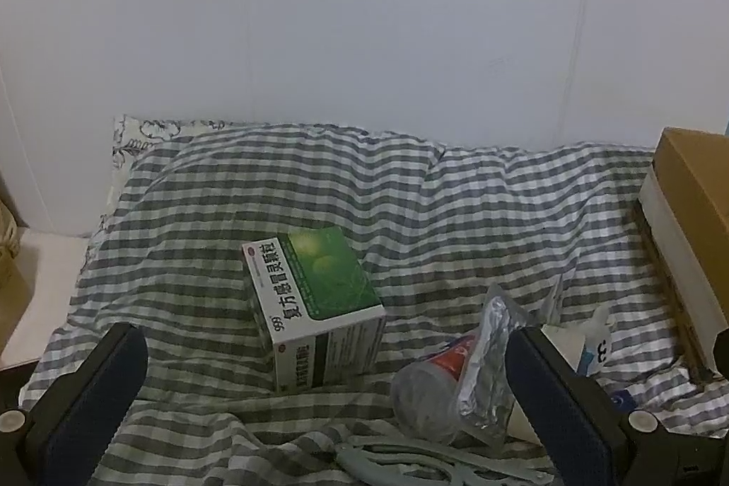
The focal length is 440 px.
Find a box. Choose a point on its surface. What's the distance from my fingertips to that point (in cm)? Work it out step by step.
Where the fingertips would meet: pixel (326, 318), depth ≈ 13.1 cm
Box: pixel (320, 315), depth ≈ 26.0 cm
Ahead = object depth − fingertip depth = 26.0 − 13.1 = 12.9 cm
Right of the fingertips ≈ -0.4 cm
Down from the fingertips ≈ 3.3 cm
Distance = √(ahead² + right² + down²) = √(12.9² + (-0.4)² + 3.3²) = 13.3 cm
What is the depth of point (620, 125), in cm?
47.5
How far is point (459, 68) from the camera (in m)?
0.458
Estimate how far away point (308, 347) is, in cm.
25.7
